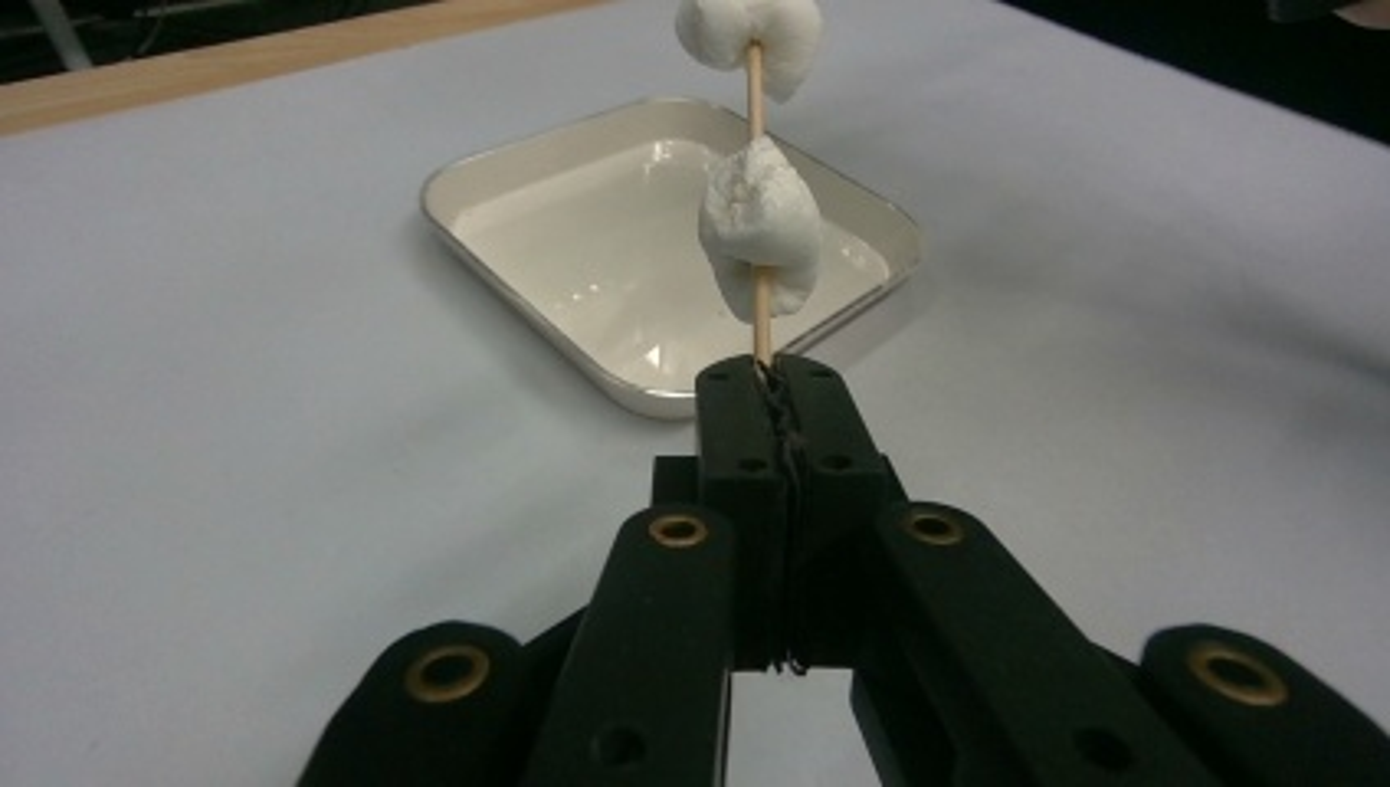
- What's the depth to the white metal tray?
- 28.4 centimetres.
